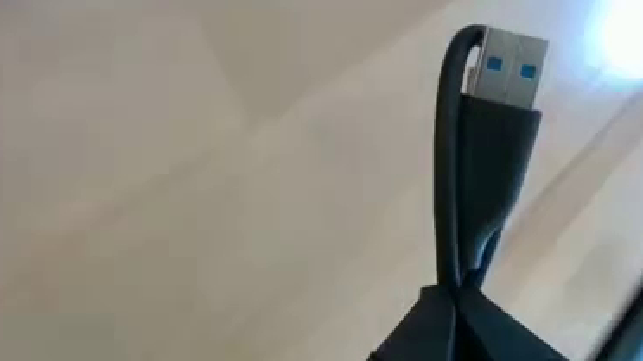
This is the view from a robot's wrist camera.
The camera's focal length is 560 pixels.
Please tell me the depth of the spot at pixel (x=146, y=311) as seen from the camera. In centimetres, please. 15.9 centimetres
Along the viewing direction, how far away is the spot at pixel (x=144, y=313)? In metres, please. 0.159 metres
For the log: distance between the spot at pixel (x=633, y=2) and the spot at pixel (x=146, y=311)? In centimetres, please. 28.8 centimetres
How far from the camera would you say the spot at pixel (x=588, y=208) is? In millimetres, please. 265 millimetres
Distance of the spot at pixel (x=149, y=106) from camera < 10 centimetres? nope
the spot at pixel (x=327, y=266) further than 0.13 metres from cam yep
